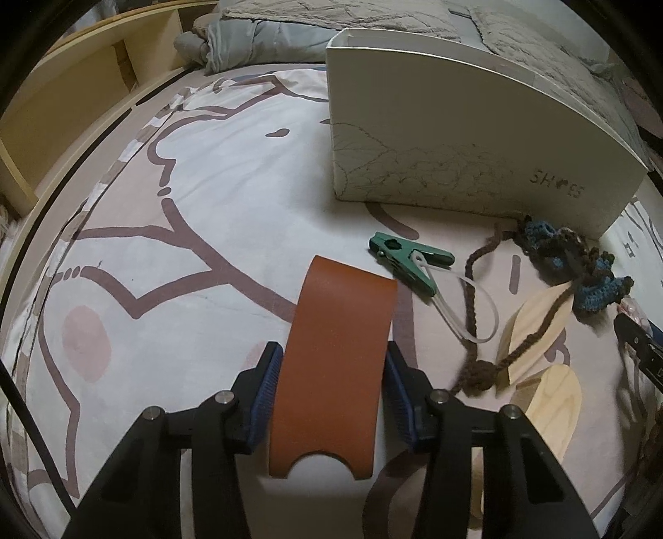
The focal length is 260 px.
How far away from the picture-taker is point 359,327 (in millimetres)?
108

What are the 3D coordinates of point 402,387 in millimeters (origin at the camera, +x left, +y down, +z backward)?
(-26, 37, -83)

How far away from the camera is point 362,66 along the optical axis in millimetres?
93

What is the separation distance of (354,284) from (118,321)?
0.14m

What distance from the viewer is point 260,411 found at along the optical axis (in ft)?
0.26

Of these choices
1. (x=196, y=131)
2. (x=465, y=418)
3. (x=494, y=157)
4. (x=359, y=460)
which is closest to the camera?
(x=465, y=418)

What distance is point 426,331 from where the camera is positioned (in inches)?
4.82

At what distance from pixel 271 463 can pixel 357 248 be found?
125mm

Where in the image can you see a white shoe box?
(468, 137)

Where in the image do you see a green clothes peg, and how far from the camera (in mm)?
(408, 259), 137 mm

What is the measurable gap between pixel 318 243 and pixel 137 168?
22.3 cm

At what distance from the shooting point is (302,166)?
7.81 inches

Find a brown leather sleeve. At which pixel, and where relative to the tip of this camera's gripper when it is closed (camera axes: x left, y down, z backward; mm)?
[336, 353], offset (-3, -6, 27)

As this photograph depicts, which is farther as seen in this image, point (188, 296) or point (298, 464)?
point (188, 296)

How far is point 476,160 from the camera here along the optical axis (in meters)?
0.13

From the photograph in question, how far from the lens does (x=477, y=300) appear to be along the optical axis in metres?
0.13

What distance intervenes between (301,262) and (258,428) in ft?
0.32

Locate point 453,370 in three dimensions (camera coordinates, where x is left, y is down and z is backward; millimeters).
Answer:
(-61, 42, -111)

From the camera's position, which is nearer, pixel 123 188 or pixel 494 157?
pixel 494 157

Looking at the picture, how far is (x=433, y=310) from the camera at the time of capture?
0.423 ft
